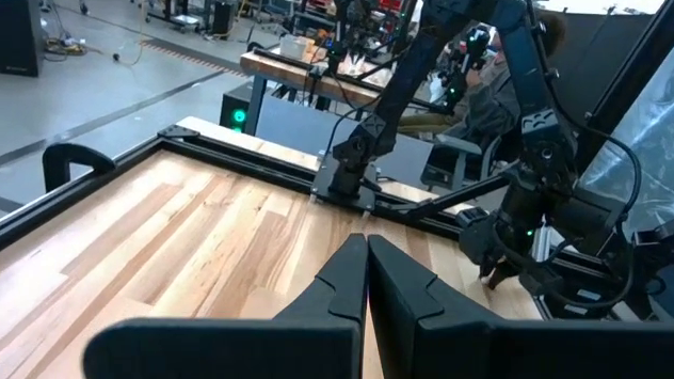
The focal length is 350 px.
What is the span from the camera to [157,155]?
64.2cm

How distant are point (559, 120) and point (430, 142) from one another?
52.58 inches

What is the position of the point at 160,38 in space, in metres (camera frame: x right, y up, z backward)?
(-2.336, 1.990, -4.546)

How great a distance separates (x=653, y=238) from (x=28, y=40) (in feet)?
12.039

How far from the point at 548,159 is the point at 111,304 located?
0.547 metres

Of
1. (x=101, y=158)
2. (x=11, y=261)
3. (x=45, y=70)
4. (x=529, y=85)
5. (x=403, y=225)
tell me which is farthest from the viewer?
(x=45, y=70)

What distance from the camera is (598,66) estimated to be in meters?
2.852

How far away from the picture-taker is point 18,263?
1.235 feet

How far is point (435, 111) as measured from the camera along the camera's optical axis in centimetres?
175.0

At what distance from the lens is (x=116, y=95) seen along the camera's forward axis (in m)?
2.777

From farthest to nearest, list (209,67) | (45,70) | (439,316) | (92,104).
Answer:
(209,67) > (45,70) > (92,104) > (439,316)

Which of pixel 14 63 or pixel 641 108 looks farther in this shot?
pixel 14 63

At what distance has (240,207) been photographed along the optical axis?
1.905 ft

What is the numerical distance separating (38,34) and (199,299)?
11.096 ft

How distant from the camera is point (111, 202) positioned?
1.642ft

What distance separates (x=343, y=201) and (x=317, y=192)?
0.174 feet

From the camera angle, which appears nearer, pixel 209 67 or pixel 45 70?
pixel 45 70

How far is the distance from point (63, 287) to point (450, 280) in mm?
527

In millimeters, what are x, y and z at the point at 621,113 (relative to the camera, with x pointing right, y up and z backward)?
(451, 120, -541)

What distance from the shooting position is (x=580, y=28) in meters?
3.208

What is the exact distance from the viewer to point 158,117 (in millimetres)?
2635

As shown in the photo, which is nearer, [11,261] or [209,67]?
[11,261]

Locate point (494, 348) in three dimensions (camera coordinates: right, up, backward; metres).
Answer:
(0.017, -0.017, -0.036)
